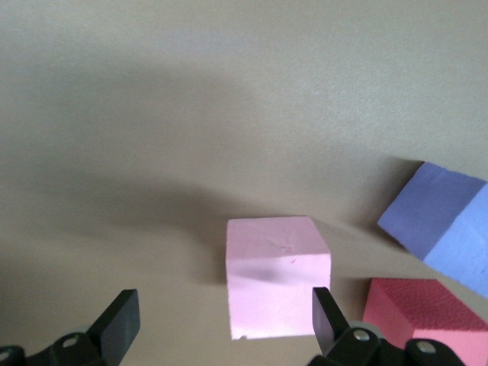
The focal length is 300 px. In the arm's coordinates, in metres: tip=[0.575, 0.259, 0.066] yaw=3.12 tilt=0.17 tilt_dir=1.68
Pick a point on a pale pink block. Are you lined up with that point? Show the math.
Pale pink block: pixel (277, 275)
Where the gripper would land: (227, 277)
Error right in the image: about 0.030 m
Error up in the image: about 0.001 m
Image right, in the arm's axes = (cos(yaw), sin(yaw)) = (cos(3.12), sin(3.12)) = (-1.000, 0.022)
Image up, in the arm's axes = (-sin(yaw), cos(yaw)) = (-0.022, -1.000)
Move = error right * image right + error up * image up = 0.030 * (-1.000, 0.022) + 0.001 * (-0.022, -1.000) = (-0.030, 0.000) m
New position = tip + move = (0.575, 0.259) + (-0.030, 0.000) = (0.545, 0.259) m
Length of the move = sqrt((-0.030)^2 + 0.000^2) = 0.030 m
Lined up (within 0.02 m)? 0.030 >= 0.02, so no
